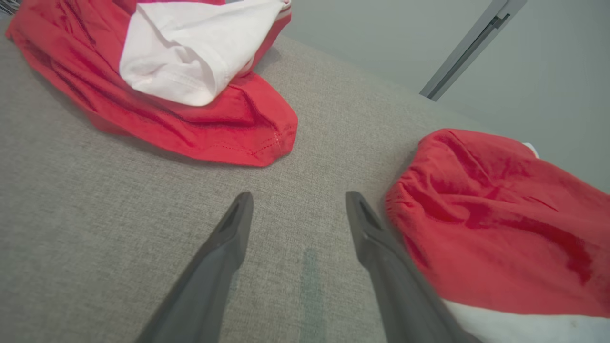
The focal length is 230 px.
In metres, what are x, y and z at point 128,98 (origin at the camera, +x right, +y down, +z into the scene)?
(-0.114, -0.054, 0.146)

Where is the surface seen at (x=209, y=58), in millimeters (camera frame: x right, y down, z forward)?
(-63, -82, 151)

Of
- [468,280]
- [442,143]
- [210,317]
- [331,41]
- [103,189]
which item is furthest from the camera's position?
[331,41]

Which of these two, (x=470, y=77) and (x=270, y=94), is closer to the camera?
(x=270, y=94)

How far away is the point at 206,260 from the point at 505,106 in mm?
861

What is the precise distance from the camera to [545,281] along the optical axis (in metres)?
0.158

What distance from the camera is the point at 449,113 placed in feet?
1.166

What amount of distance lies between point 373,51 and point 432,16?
0.140 metres

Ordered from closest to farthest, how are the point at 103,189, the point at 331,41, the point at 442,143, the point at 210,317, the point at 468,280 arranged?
the point at 210,317 < the point at 103,189 < the point at 468,280 < the point at 442,143 < the point at 331,41

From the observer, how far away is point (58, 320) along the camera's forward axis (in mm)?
93

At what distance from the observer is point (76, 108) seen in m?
0.144

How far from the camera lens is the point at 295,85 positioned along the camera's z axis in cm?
23.4

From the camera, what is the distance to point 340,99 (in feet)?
0.819

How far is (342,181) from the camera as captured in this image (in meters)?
0.181

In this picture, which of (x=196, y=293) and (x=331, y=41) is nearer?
(x=196, y=293)

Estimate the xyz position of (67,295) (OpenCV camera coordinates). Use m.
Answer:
(-0.106, 0.050, 0.098)

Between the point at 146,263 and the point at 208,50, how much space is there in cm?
13.6

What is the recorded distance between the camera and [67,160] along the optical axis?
4.89 inches

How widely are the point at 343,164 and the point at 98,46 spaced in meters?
0.189

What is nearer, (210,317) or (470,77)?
(210,317)

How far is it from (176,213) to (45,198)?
0.063 m

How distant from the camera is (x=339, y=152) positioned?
198mm

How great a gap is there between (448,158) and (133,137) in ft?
0.704
